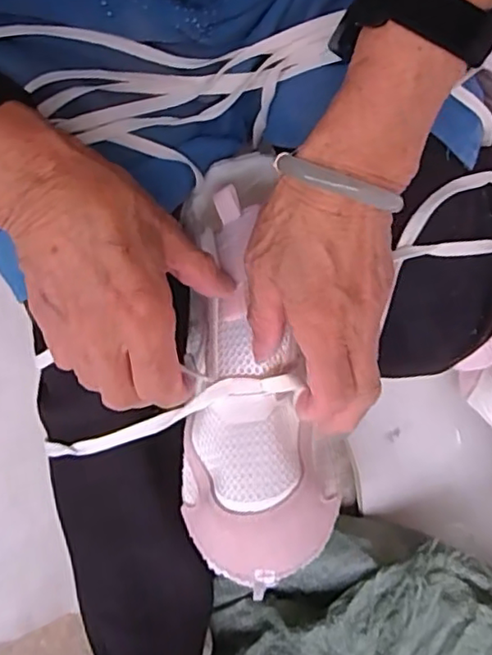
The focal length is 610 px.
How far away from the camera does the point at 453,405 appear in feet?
2.26

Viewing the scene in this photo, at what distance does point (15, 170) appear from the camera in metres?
0.26

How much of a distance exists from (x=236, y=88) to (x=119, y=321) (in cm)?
17.5

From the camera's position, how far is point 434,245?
342mm

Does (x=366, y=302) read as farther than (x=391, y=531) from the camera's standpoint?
No

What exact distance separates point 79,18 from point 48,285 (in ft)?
0.53

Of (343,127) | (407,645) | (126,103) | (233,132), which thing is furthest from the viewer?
(407,645)

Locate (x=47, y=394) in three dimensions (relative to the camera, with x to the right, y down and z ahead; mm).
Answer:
(-130, 39, 430)

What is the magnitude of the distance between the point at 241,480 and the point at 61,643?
0.49m

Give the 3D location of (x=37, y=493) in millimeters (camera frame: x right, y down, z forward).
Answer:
(-224, 169, 730)

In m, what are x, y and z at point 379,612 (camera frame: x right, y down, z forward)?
(0.123, 0.248, 0.611)

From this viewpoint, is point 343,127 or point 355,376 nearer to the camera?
point 343,127

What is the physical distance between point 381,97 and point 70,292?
16.5 centimetres

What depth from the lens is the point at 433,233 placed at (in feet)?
1.12

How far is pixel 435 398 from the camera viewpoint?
689 mm

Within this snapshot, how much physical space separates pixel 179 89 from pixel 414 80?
0.560ft

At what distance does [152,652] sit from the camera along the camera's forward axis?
0.58 m

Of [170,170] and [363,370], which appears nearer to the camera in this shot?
[363,370]

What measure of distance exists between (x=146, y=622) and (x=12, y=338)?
1.163ft

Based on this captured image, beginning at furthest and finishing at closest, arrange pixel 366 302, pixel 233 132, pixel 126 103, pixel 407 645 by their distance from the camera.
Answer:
1. pixel 407 645
2. pixel 233 132
3. pixel 126 103
4. pixel 366 302

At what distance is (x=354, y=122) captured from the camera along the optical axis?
0.26m

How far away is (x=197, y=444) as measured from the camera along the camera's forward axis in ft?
1.19

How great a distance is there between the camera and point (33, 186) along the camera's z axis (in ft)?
0.87
